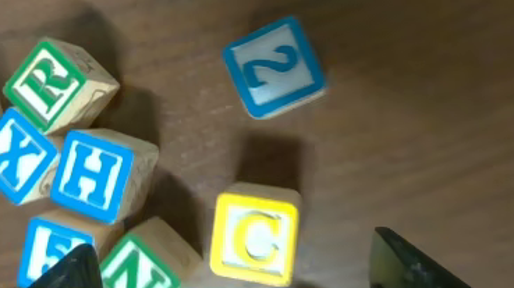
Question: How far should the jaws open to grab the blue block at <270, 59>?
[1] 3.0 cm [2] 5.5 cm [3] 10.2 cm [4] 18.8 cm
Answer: [1]

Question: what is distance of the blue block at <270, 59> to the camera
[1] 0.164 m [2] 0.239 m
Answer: [1]

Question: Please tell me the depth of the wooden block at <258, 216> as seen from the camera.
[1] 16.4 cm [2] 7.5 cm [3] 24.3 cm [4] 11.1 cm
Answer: [1]

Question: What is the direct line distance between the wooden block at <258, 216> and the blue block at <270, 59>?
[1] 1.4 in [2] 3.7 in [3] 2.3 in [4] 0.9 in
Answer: [3]

